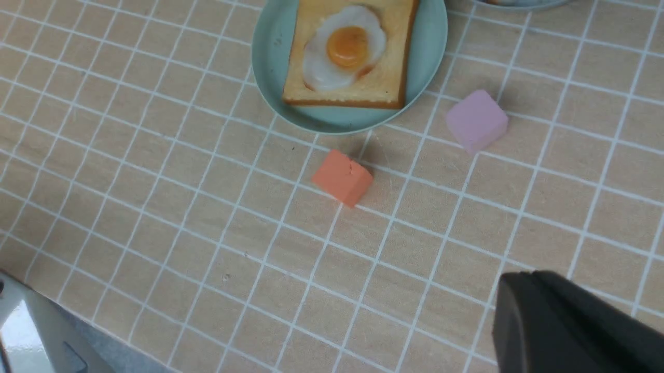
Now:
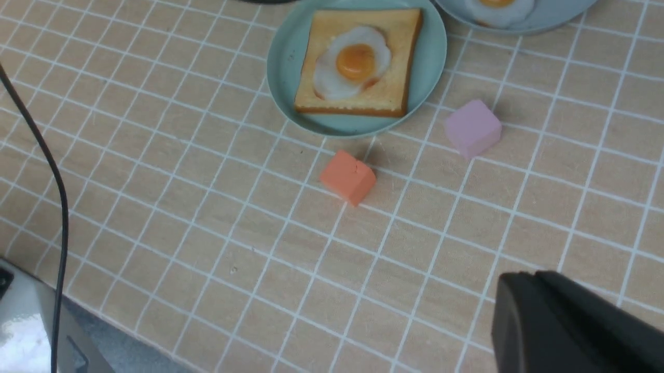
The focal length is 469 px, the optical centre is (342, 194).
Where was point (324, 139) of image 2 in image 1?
[317, 134]
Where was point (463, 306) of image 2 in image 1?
[467, 316]
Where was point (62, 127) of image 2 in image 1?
[42, 125]
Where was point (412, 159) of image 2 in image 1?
[411, 155]
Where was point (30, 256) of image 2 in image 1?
[19, 263]
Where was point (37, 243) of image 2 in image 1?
[25, 249]
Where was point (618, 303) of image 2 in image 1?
[632, 312]
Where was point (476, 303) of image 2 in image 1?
[481, 312]
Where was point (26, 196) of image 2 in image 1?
[11, 199]
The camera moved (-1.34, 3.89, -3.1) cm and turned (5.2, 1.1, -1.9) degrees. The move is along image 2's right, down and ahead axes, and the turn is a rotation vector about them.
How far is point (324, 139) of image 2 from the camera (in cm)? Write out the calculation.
Same point in image 1: (317, 134)
Lens distortion: small
Without the rotation = (317, 134) rotated by (-5.2, -1.1, 1.9) degrees = (309, 176)
Shift in y = 176 − 139 = 37 px
Pixels from centre = 176 − 194 = -18 px
Depth = (focal length × move down − pixels from centre × move ahead) / shift = (469 × 3.89 − (-18) × (-3.1)) / 37 = (1824.41 − 55.8) / 37 = 1768.61 / 37 = 47.8 cm
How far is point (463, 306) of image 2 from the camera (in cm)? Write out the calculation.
Same point in image 1: (467, 316)
Lens distortion: small
Without the rotation = (467, 316) rotated by (-5.2, -1.1, 1.9) degrees = (456, 366)
Shift in y = 366 − 306 = 60 px
Pixels from centre = 366 − 194 = 172 px
Depth = (focal length × move down − pixels from centre × move ahead) / shift = (469 × 3.89 − 172 × (-3.1)) / 60 = (1824.41 − (-533.2)) / 60 = 2357.61 / 60 = 39.3 cm
